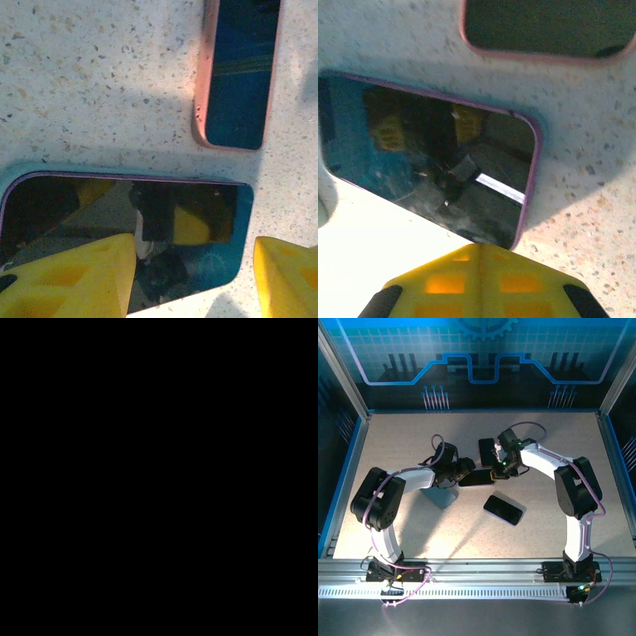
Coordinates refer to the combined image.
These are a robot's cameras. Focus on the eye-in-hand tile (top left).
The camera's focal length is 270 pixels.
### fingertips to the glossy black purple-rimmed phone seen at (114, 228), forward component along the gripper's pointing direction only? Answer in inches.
1.2 inches.

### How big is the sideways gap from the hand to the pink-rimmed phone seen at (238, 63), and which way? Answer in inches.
1.2 inches right.

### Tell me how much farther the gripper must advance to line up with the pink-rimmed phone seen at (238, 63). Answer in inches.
4.8 inches.

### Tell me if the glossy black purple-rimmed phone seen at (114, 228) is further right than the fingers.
Nope.

